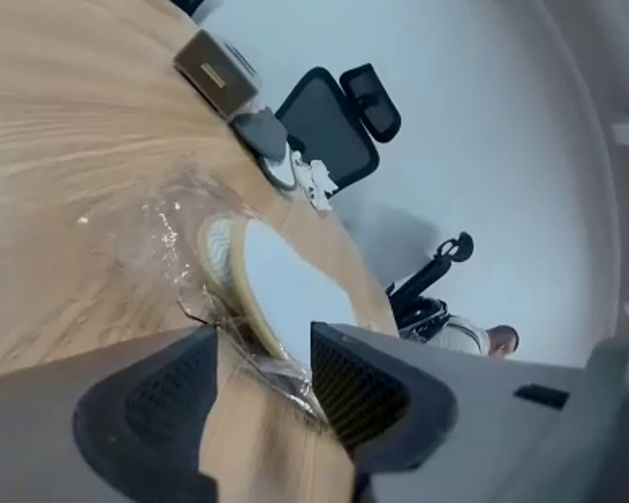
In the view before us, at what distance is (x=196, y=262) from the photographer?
141 mm

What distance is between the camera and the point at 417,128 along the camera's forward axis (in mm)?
1328

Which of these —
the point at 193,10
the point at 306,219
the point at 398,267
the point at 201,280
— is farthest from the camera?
the point at 398,267

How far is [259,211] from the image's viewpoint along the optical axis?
0.272m

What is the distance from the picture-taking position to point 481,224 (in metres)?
1.559

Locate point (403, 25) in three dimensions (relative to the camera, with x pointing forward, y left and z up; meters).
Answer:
(1.059, -0.593, 1.269)

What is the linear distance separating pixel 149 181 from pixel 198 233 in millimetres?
49

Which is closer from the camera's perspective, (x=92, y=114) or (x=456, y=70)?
(x=92, y=114)

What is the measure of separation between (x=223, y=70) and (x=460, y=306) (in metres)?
2.123

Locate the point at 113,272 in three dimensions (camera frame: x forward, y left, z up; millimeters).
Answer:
(88, 89, -13)

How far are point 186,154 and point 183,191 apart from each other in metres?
0.052

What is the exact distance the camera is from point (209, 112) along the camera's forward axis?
27.5 centimetres

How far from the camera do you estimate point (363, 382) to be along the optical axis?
0.085m

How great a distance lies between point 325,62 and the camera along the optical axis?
1.191 meters

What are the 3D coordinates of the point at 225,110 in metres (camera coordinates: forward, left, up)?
(0.294, 0.122, 0.200)

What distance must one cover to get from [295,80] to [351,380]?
157.7cm

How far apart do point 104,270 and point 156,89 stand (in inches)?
8.35

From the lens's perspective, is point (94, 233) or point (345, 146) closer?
point (94, 233)

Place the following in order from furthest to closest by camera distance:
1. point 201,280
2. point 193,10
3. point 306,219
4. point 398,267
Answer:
point 398,267, point 193,10, point 306,219, point 201,280

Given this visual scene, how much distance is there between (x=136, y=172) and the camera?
12.3 cm

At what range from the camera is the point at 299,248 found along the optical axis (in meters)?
0.331

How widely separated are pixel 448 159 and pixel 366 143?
69.8 cm

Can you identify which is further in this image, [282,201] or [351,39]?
[351,39]
